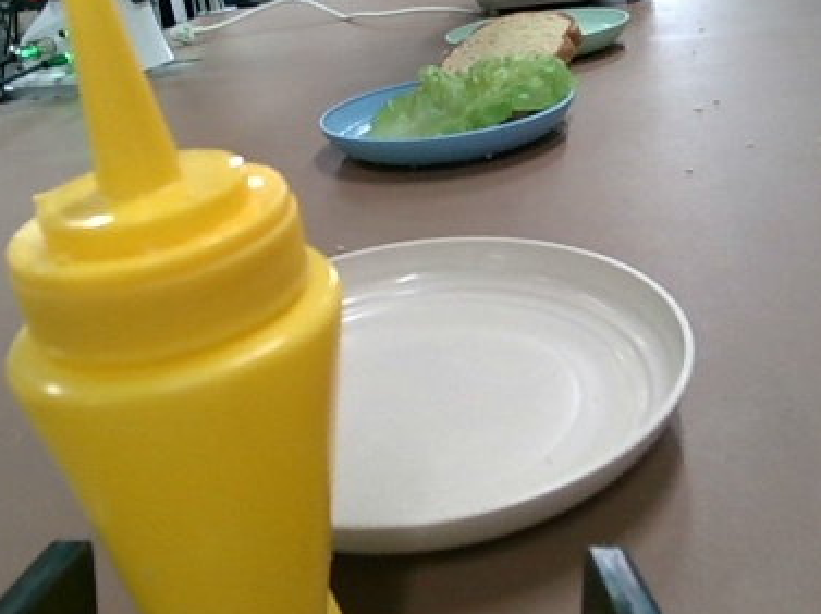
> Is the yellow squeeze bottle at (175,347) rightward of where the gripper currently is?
No
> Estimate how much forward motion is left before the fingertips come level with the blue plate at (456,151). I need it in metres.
0.418
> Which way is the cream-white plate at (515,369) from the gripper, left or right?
right
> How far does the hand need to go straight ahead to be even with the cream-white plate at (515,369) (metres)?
0.164
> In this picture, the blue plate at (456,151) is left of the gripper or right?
right
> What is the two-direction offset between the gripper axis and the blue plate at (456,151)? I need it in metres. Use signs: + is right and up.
0.051, 0.084
